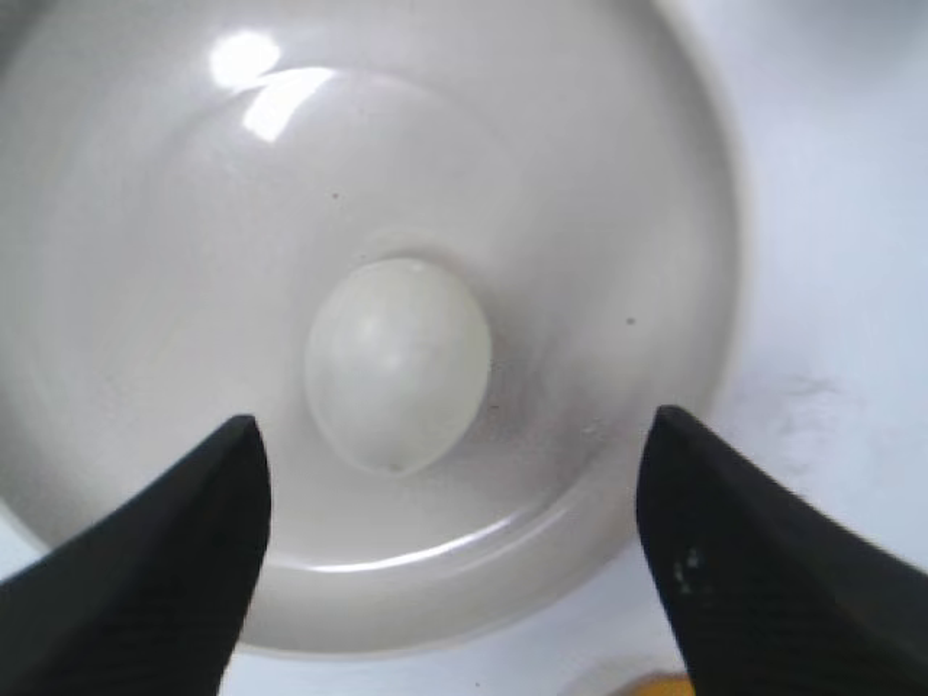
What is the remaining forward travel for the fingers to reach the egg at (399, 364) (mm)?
98
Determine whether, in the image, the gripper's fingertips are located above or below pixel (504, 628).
above
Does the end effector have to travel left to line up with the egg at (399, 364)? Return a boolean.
true
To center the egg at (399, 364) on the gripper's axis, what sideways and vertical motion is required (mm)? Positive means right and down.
-17, 31
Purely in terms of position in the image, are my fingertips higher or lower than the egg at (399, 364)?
lower
